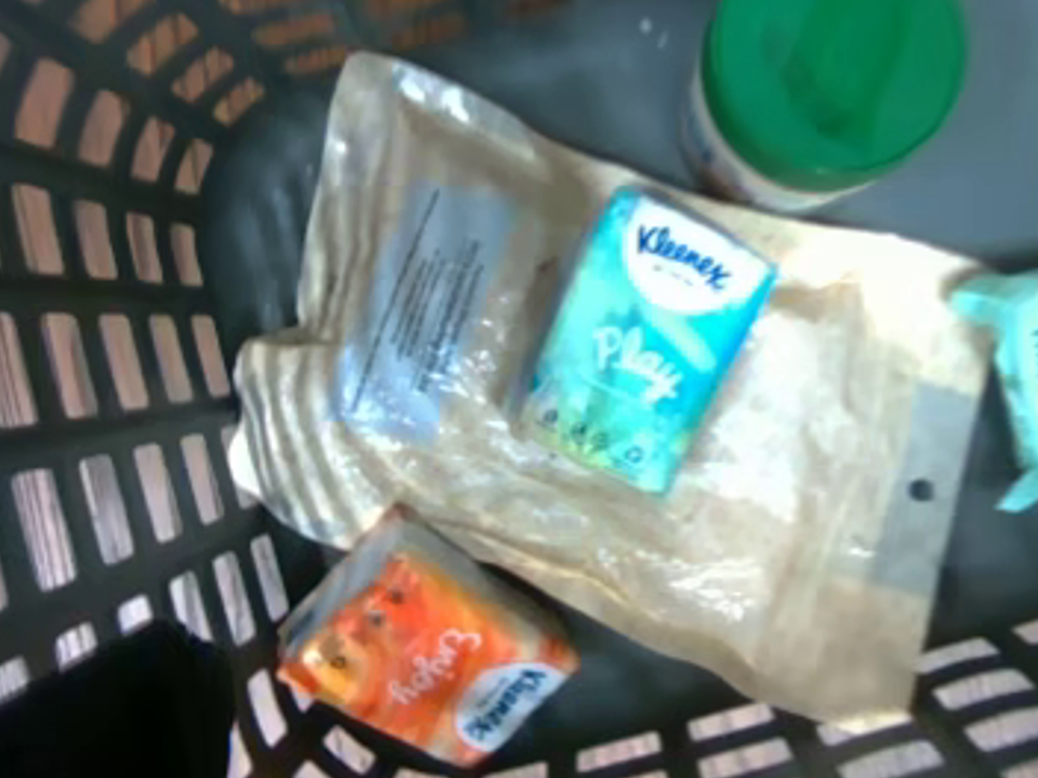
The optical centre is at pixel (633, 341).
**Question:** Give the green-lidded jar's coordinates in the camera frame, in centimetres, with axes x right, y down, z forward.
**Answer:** 5.1, -7.2, 23.9

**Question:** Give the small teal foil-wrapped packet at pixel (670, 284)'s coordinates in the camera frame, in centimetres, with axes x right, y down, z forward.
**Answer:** 1.1, -1.6, 26.1

